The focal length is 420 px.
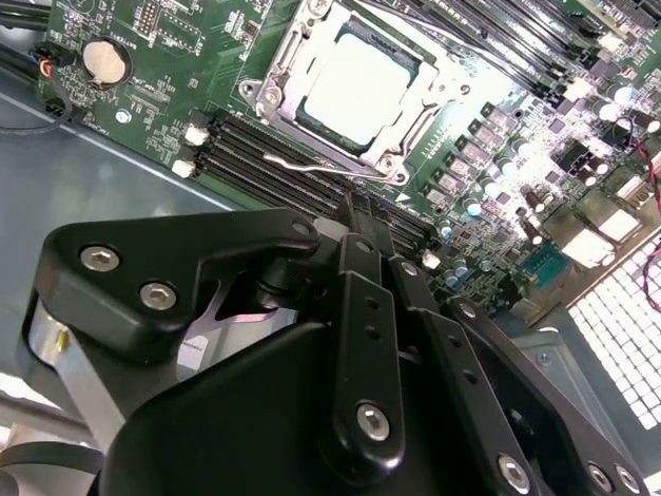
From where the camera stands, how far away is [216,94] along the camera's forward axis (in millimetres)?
213

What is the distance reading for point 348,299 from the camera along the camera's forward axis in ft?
0.29

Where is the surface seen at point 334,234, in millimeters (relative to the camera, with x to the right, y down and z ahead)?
(1, -4, 130)

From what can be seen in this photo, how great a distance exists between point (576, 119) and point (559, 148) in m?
0.02

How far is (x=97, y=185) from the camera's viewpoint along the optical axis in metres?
0.20

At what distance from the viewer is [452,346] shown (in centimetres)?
8.9

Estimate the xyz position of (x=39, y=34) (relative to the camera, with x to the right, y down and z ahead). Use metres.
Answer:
(-0.150, -0.110, 0.212)

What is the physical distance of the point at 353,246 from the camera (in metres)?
0.12

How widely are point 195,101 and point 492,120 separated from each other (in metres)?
0.15

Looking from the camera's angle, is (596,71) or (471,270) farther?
(471,270)

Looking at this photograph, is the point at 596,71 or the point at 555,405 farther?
the point at 596,71

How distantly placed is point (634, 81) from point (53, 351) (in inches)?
10.19

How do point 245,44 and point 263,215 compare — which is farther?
point 245,44

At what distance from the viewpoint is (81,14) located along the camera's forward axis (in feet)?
0.64

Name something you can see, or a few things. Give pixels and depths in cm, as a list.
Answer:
- metal-framed socket (278, 93): 20.7 cm
- cpu (362, 84): 20.1 cm

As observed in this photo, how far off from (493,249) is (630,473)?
189 millimetres

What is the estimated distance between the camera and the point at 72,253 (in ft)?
0.23

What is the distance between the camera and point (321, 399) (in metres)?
0.07
